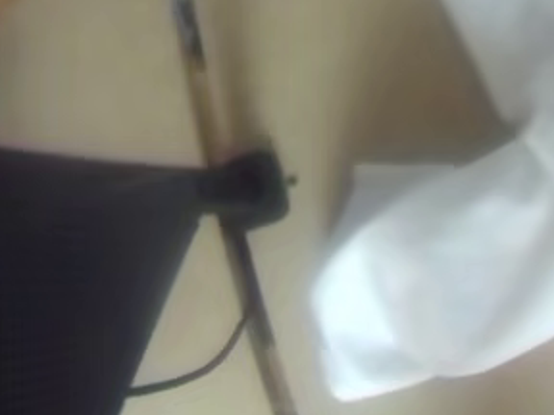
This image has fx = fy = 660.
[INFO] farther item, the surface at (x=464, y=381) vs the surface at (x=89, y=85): the surface at (x=89, y=85)
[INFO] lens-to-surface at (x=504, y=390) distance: 33.8 cm
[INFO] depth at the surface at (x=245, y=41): 43.0 cm
